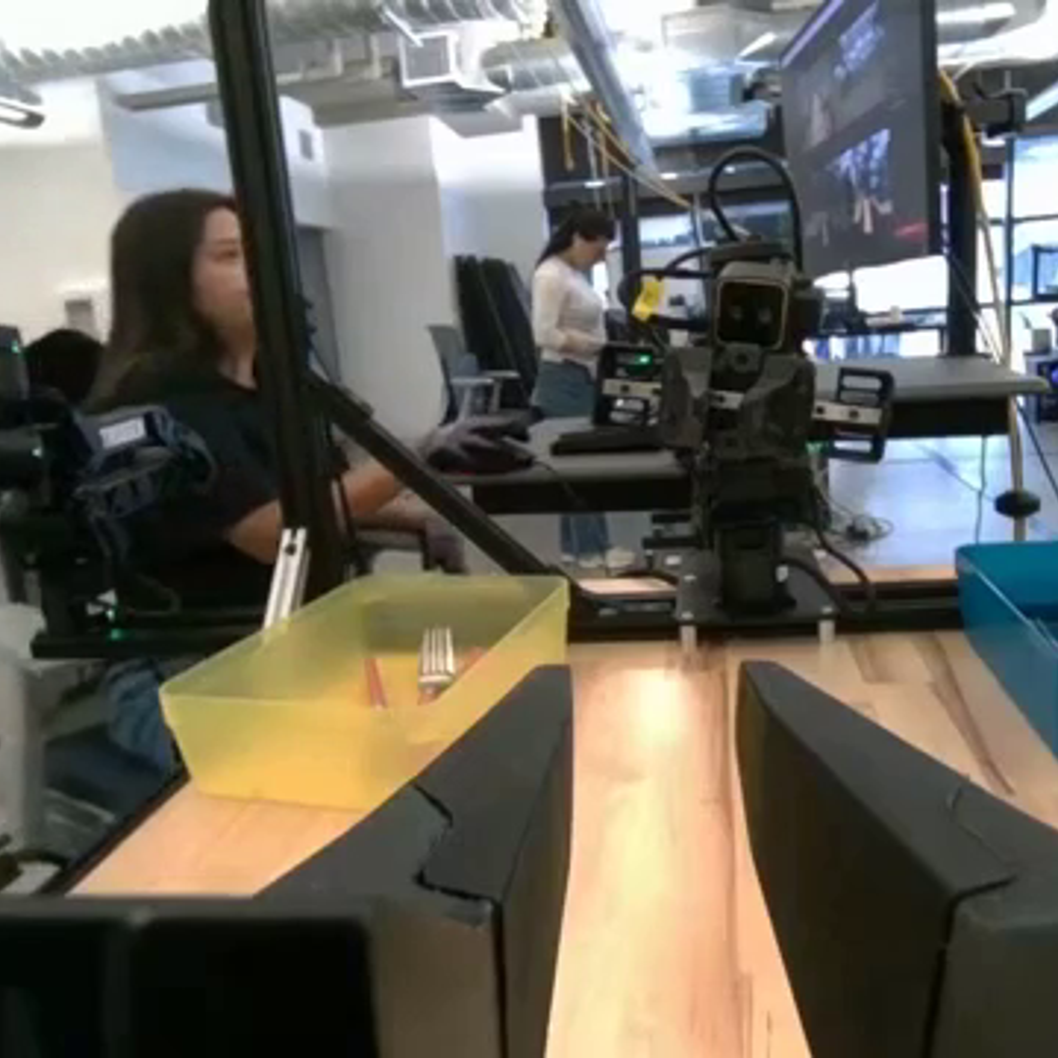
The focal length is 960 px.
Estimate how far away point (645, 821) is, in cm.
49.8
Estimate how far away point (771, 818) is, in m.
0.092
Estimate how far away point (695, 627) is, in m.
0.745
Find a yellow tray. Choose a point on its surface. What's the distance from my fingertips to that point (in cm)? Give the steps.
Where the fingertips would meet: at (666, 697), depth: about 10.9 cm
Yellow tray: at (283, 733), depth: about 54.5 cm
Forward = object depth - fingertip depth = 54.5 - 10.9 = 43.6 cm
Right of the fingertips: about -17.7 cm
Down from the fingertips: about 9.5 cm
Straight-line distance = sqrt(forward^2 + right^2 + down^2) = sqrt(43.6^2 + (-17.7)^2 + 9.5^2) = 48.0 cm
